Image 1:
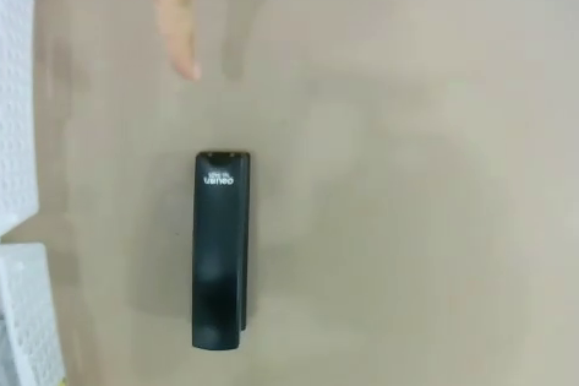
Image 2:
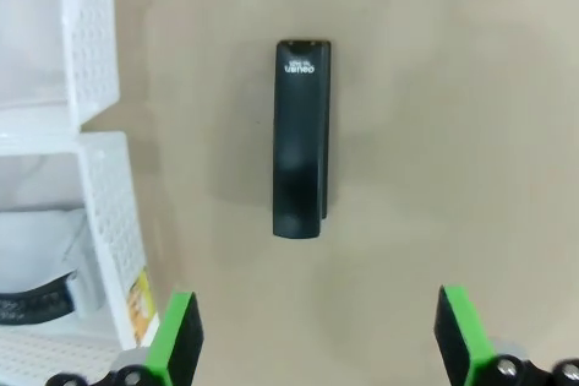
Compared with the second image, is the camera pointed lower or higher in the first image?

higher

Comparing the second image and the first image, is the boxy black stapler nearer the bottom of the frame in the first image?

yes

